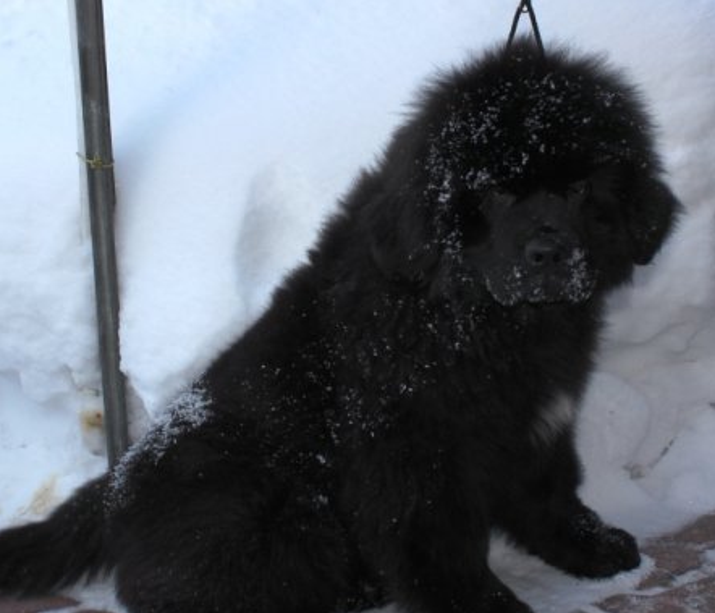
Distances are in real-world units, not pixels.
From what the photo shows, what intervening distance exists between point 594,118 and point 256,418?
1.06 meters

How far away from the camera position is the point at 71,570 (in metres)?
2.64

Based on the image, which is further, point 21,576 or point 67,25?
point 67,25

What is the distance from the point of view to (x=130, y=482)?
2538 mm

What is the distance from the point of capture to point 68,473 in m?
3.30

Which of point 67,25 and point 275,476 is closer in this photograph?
point 275,476

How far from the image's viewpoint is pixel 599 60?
252cm

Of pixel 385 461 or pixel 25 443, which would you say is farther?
pixel 25 443

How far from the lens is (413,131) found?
7.90 feet

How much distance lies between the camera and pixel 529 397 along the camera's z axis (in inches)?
95.9

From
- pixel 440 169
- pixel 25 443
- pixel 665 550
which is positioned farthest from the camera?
pixel 25 443

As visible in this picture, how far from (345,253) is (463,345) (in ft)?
1.28

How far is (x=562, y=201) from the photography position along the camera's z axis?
2272mm

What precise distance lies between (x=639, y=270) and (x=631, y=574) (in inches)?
33.9

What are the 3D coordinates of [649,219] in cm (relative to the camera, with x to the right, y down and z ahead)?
(69, -21, 242)

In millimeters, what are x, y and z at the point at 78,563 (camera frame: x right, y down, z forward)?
(-720, 663, 2627)

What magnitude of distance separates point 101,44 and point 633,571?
7.08 feet

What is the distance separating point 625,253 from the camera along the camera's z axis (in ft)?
8.00

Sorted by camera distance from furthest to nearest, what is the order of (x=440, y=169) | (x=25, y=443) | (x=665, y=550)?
(x=25, y=443)
(x=665, y=550)
(x=440, y=169)

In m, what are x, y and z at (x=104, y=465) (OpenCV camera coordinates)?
(-0.82, 0.52, 3.31)

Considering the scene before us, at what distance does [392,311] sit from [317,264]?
0.30 m

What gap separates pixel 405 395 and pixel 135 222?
4.23 ft

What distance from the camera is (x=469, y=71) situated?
241cm
